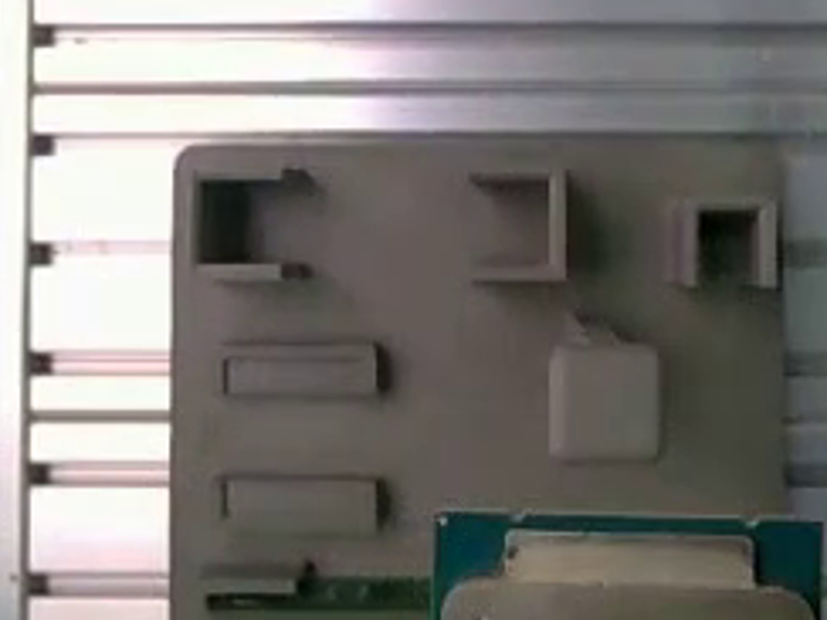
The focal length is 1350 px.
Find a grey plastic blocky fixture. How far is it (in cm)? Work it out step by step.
Location: (476, 340)
Opposite edges: (174, 430), (784, 430)
Size in the image = 784 − 174 = 610 px
True size ≈ 21.7 cm
Depth = focal length × true size ÷ size in the image = 1350 × 21.7 ÷ 610 = 48.0 cm
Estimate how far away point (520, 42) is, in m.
0.494
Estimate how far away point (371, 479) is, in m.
0.477
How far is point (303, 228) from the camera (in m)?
0.482
